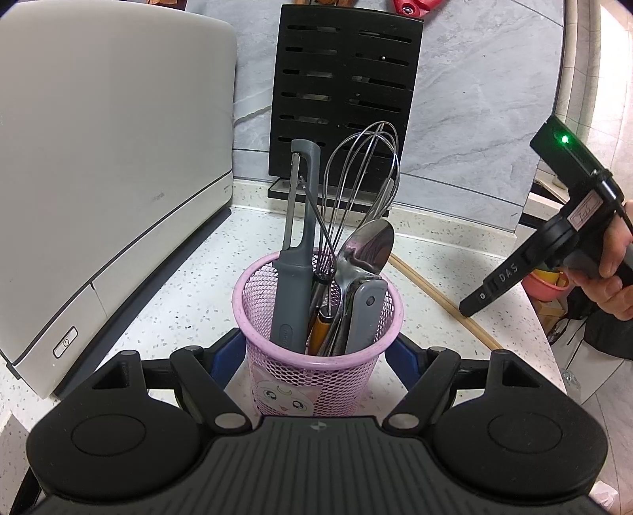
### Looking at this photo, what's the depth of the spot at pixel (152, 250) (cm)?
approximately 25.9 centimeters

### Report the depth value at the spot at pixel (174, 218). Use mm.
approximately 289 millimeters

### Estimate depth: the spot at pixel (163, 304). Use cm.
approximately 25.8 centimeters

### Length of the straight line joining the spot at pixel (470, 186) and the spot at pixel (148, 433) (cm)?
approximately 43.4 centimeters

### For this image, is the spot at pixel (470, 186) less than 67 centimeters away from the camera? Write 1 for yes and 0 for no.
1

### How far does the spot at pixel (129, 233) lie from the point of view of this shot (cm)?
approximately 21.8 centimeters

